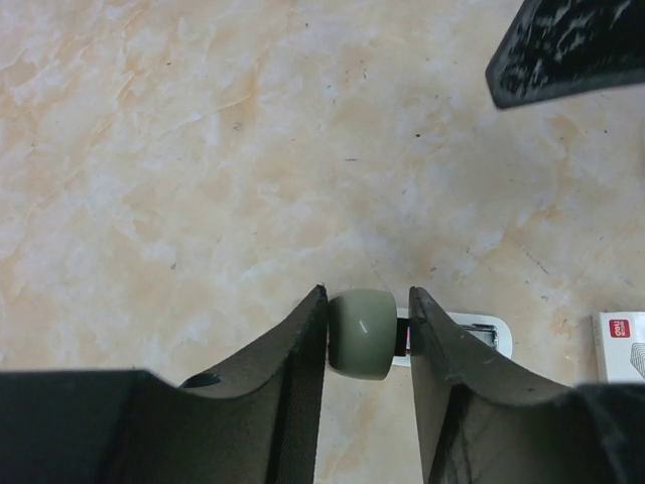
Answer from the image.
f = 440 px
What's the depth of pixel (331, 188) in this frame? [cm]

26.9 centimeters

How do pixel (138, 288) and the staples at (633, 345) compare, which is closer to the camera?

the staples at (633, 345)

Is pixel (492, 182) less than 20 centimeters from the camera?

nope

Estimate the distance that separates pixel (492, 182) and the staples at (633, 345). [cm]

11.0 centimeters

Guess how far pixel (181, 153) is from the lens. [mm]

305 millimeters

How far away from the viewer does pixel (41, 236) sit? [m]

0.317 meters

